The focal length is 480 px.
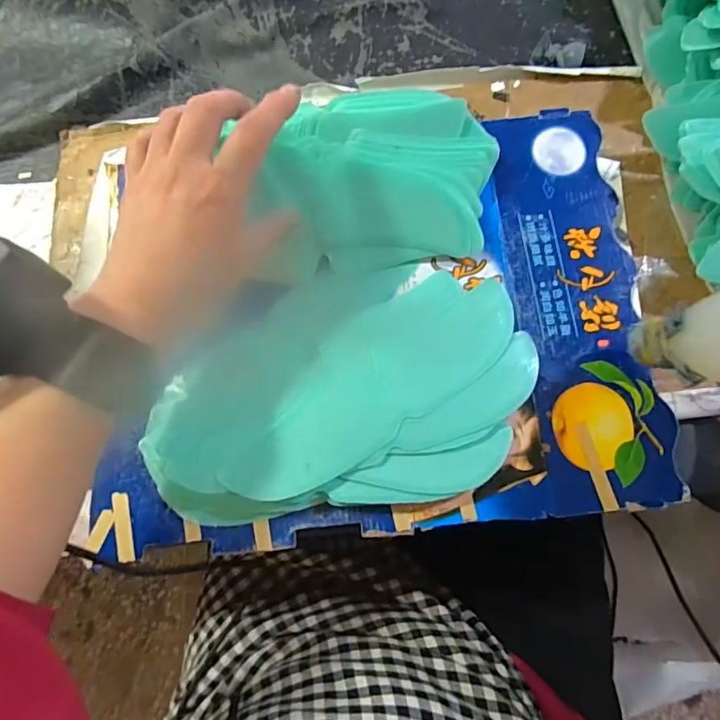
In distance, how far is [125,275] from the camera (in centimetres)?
25.7

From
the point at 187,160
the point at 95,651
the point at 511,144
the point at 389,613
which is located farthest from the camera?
the point at 95,651

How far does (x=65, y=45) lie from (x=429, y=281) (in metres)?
0.39

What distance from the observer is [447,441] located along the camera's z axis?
330 mm

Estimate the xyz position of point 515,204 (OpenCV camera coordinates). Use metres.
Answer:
(0.123, -0.124, 0.368)

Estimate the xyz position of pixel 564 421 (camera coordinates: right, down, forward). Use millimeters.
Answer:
(144, 42, 340)

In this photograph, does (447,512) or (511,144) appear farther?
(511,144)

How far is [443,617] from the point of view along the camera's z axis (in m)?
0.42

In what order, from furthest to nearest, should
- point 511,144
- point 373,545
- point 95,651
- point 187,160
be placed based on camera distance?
point 95,651 → point 373,545 → point 511,144 → point 187,160

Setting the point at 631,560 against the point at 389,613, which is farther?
the point at 631,560

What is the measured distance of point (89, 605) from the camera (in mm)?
1034

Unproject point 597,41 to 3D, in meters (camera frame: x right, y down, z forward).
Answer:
(0.216, -0.289, 0.403)

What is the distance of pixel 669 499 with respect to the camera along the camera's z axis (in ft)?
1.08

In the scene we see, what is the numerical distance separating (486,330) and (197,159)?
0.22 m

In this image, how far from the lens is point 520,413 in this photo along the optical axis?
34.3 centimetres

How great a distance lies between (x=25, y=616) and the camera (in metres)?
0.22

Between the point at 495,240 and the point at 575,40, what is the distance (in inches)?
8.41

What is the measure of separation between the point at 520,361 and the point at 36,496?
0.949ft

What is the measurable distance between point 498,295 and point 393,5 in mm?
291

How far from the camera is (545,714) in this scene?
1.301 ft

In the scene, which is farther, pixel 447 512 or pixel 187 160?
pixel 447 512

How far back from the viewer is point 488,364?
1.114 ft

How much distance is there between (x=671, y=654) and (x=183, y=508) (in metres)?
0.73
